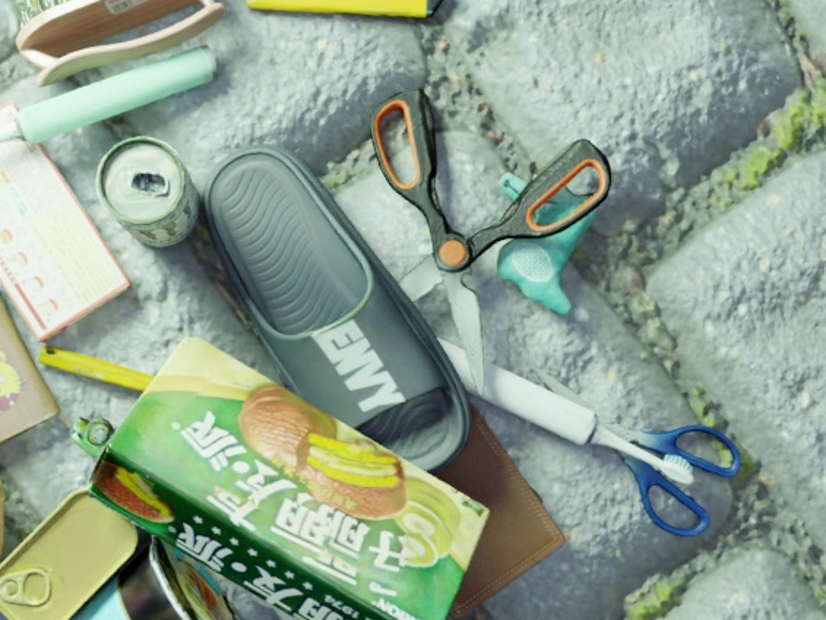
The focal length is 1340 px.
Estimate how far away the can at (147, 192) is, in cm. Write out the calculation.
Opposite edges: (147, 136), (147, 246)
Physical size parallel to the image plane ~ 7.3 cm
Size in pixels = 246 - 136 = 110 px
Distance from the camera = focal length * physical size / size in pixels = 1340 * 7.3 / 110 = 88.9 cm
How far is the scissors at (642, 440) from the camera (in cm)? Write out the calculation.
Opposite edges: (536, 382), (738, 447)
Physical size parallel to the image plane ~ 15.3 cm
Size in pixels = sqrt((738 - 536)**2 + (447 - 382)**2) = 212 px
Distance from the camera = focal length * physical size / size in pixels = 1340 * 15.3 / 212 = 96.7 cm
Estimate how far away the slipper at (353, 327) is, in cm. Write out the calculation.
Opposite edges: (218, 167), (442, 466)
Physical size parallel to the image plane ~ 25.4 cm
Size in pixels = sqrt((442 - 218)**2 + (466 - 167)**2) = 374 px
Distance from the camera = focal length * physical size / size in pixels = 1340 * 25.4 / 374 = 91.0 cm
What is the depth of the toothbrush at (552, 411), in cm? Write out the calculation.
Opposite edges: (451, 362), (693, 477)
Physical size parallel to the image plane ~ 19.1 cm
Size in pixels = sqrt((693 - 451)**2 + (477 - 362)**2) = 268 px
Distance from the camera = focal length * physical size / size in pixels = 1340 * 19.1 / 268 = 95.5 cm
